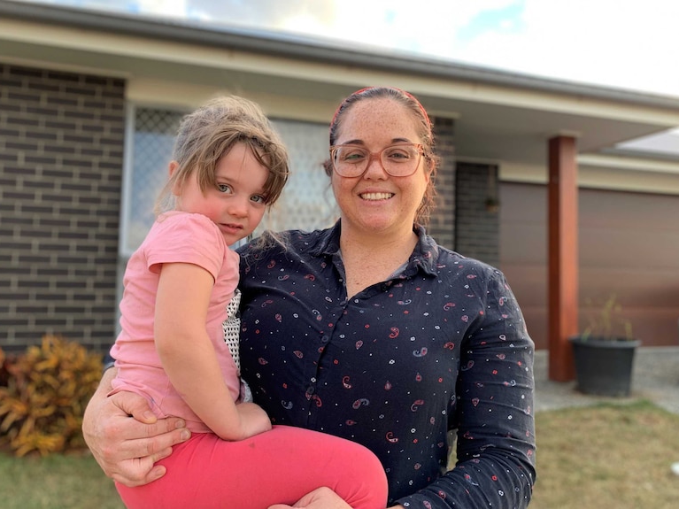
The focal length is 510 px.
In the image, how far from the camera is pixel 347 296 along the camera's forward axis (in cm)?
131

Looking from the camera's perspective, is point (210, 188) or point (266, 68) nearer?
point (210, 188)

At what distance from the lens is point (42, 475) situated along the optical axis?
3.40m

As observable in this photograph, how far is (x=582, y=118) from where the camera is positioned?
213 inches

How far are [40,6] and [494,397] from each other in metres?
3.95

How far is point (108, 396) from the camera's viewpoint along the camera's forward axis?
1.19 metres

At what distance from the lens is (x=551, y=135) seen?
242 inches

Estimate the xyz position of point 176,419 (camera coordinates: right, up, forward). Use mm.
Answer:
(-350, -354, 1096)

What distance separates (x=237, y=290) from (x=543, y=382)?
5.65 meters

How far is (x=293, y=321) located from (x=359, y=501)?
0.44 meters

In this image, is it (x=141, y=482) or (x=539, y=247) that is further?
(x=539, y=247)

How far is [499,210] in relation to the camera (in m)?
7.81

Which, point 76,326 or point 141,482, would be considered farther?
point 76,326

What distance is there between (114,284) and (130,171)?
1038 mm

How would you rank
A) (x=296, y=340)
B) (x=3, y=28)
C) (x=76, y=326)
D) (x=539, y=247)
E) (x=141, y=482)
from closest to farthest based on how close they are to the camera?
(x=141, y=482) → (x=296, y=340) → (x=3, y=28) → (x=76, y=326) → (x=539, y=247)

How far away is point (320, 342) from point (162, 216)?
483 millimetres

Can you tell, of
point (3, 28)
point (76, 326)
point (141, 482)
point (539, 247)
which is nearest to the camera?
point (141, 482)

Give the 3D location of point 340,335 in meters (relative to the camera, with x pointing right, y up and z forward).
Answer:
(0.00, -0.19, 1.23)

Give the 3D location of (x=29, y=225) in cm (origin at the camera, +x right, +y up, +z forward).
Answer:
(-259, 24, 424)

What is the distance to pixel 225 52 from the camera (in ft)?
13.3

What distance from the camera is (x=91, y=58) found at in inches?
160

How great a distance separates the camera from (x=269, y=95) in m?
4.87

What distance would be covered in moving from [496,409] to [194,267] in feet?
2.46
